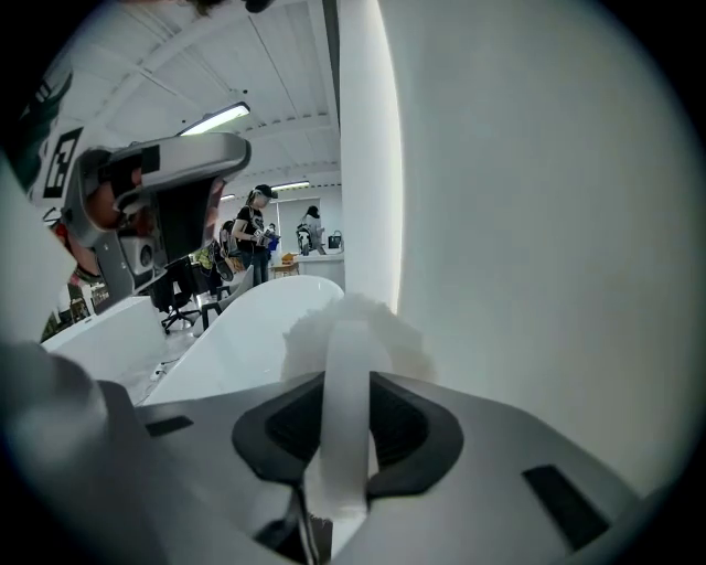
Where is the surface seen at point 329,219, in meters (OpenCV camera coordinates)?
(-0.794, -2.187, 5.213)

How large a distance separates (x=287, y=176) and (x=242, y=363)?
4.390 meters

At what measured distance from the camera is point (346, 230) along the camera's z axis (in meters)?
0.478

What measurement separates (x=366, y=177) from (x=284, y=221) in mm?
6028

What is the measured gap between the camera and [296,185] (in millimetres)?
3936

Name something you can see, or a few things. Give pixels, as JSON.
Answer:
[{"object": "flat white handle", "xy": [344, 412]}, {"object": "office chair", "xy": [178, 297]}]

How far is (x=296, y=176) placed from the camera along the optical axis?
3617 mm

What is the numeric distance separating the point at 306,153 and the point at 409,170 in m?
3.647

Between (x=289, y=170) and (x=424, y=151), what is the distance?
446.0 cm

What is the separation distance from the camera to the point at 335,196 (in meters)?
5.015

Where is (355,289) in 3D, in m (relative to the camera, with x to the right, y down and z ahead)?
(0.007, 0.012, 0.529)

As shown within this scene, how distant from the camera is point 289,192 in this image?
5.045 metres

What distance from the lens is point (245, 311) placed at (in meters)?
0.880

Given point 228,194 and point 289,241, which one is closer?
point 228,194

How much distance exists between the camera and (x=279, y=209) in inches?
212.90

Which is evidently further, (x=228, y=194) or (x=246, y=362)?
(x=228, y=194)

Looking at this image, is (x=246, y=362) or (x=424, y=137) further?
(x=246, y=362)

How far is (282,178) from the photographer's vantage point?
3.624 metres
